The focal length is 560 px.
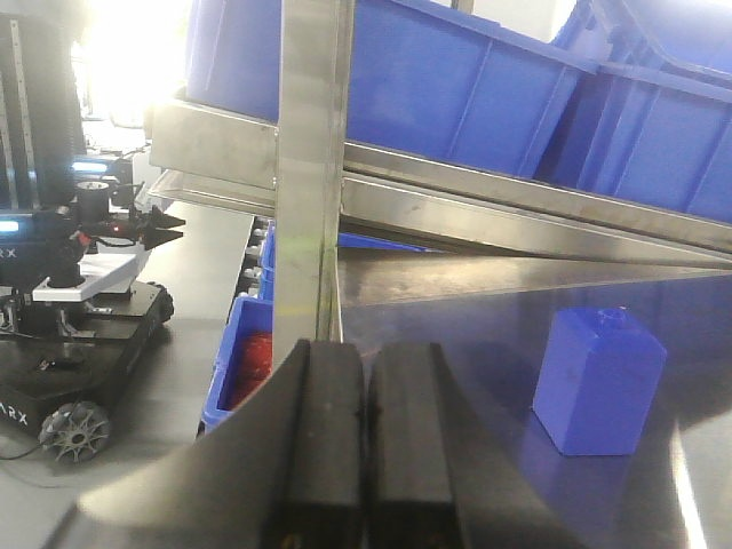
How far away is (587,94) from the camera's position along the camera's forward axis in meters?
0.689

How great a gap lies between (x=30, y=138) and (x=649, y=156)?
1.147 meters

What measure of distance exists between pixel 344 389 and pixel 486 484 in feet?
0.100

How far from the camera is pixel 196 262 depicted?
7.628 ft

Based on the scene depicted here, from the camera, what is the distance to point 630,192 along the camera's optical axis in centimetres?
66.7

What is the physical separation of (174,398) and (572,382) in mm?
1371

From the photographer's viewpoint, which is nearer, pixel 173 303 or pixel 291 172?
pixel 291 172

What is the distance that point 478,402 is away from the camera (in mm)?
344

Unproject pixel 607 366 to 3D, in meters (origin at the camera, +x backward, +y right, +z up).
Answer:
(-0.293, 0.132, -0.059)

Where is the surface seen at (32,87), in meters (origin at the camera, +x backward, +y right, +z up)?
(-1.187, -0.656, 0.339)

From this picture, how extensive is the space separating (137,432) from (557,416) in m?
1.271

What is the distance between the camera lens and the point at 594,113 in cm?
67.3

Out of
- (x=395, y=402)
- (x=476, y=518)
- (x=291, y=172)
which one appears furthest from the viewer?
(x=291, y=172)

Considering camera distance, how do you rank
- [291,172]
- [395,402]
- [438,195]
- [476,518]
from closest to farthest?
[476,518], [395,402], [291,172], [438,195]

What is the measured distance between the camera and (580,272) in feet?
1.921

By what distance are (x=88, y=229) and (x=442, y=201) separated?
0.815 metres

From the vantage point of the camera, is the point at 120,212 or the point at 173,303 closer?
the point at 120,212

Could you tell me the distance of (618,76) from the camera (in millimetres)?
634

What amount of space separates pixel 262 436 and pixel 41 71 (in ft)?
4.387

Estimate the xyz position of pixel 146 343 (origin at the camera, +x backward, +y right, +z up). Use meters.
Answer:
(-1.668, -0.592, -0.270)

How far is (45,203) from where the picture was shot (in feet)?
4.121

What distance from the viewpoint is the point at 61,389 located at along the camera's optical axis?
126.6 centimetres

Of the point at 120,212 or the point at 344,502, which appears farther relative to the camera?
the point at 120,212
